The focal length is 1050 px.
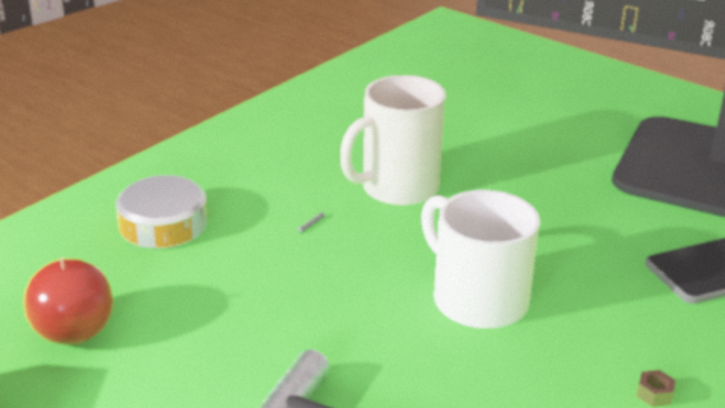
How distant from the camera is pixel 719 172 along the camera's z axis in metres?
1.09

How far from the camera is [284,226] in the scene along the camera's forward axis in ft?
3.31

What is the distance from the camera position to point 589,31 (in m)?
1.09

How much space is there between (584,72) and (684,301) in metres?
0.46

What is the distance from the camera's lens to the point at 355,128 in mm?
999

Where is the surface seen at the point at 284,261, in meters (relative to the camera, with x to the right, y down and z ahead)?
(-0.072, 0.053, 0.962)

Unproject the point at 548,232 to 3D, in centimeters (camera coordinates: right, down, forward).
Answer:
(17.5, 2.7, 101.0)

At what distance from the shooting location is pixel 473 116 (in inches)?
47.52

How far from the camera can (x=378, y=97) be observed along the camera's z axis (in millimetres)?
1054

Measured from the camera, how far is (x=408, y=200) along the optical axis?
3.430ft

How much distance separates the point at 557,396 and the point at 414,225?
253 mm

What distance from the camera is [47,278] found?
32.55 inches
